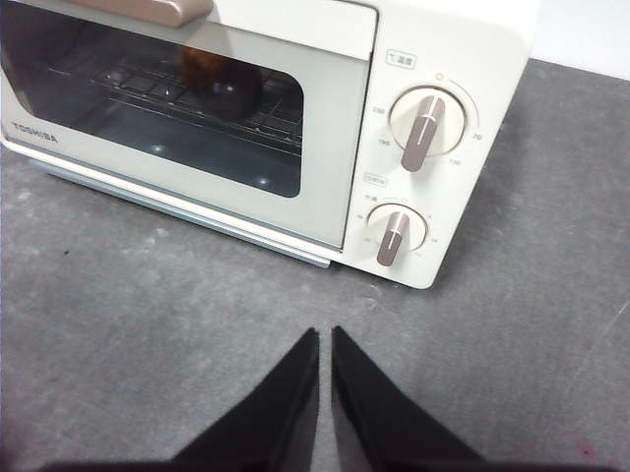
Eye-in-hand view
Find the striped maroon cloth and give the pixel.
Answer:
Not in the image.
Are the camera and pixel (x=440, y=96) more than 500 mm apart?
Answer:
No.
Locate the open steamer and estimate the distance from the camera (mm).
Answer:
Not in the image.
Can you see the table?
Answer:
Yes.
How far from the camera would you say pixel (x=251, y=201) is?
Answer:
309 mm.
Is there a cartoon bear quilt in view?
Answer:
No.
